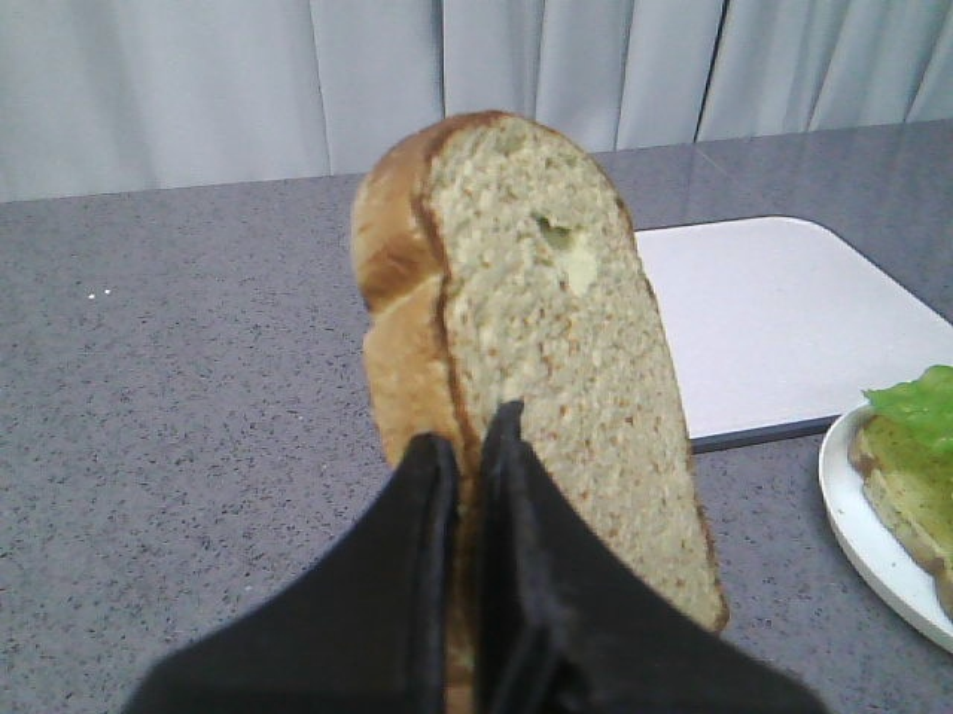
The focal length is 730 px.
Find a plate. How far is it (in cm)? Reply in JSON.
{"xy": [879, 557], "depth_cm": 35.7}
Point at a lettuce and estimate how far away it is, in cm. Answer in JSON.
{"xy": [918, 405], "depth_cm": 38.9}
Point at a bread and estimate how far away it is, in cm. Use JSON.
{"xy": [498, 268], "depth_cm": 13.7}
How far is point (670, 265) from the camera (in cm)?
57.4
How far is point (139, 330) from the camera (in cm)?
50.8
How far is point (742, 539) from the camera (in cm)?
36.9
